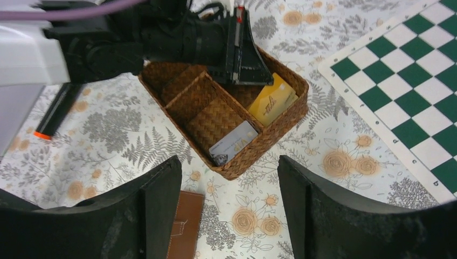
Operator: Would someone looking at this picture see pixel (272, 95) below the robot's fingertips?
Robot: No.
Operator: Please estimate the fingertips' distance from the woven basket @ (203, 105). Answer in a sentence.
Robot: Distance is 12.2 in.
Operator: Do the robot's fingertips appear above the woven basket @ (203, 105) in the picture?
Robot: No.
